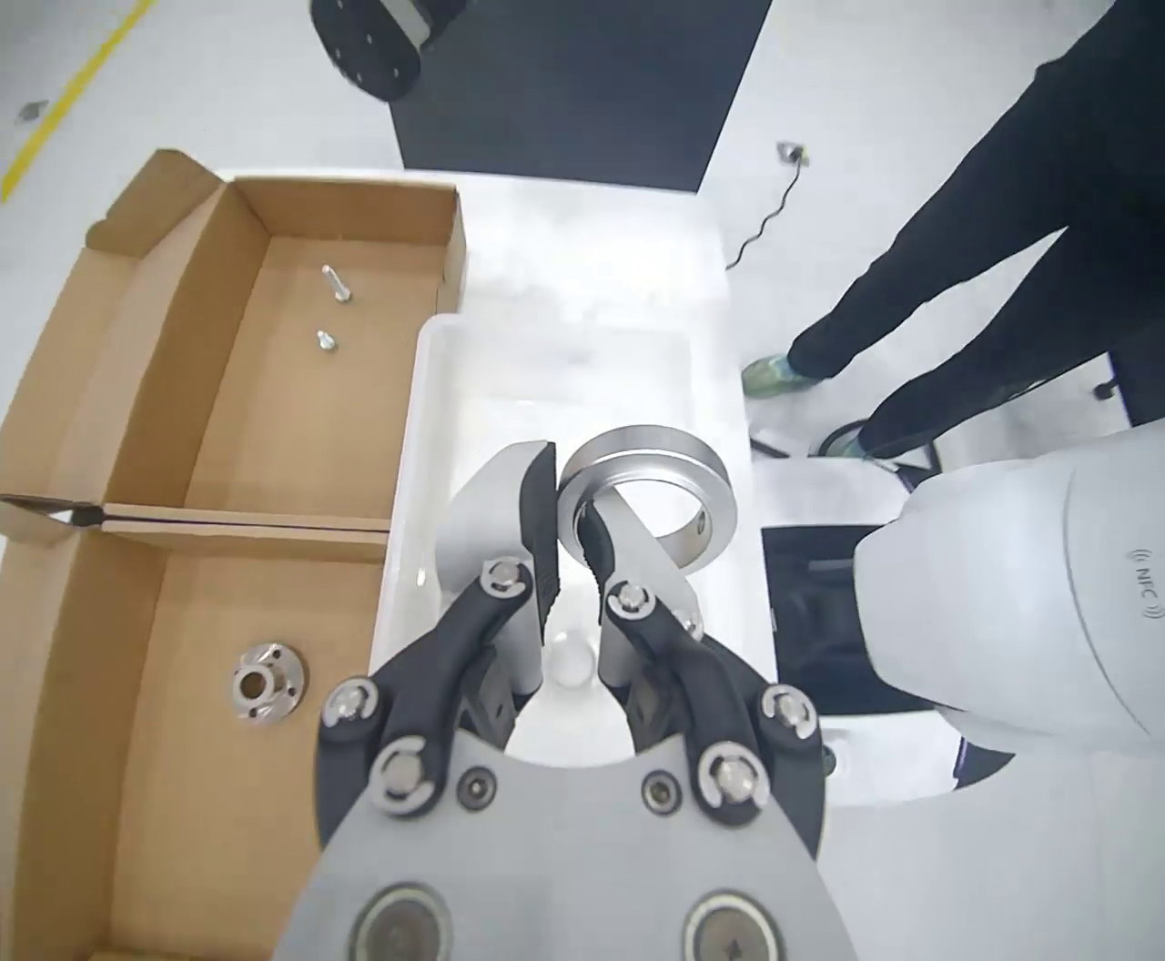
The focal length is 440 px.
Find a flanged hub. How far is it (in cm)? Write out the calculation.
Location: (268, 682)
Edges: (264, 643), (273, 721)
Size in pixels = sqrt((273 - 264)**2 + (721 - 643)**2) = 79 px
True size ~ 5.5 cm
Depth = focal length * true size / size in pixels = 440 * 5.5 / 79 = 30.6 cm
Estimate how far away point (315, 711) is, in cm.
31.1
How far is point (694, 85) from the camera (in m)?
0.848
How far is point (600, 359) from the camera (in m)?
0.350
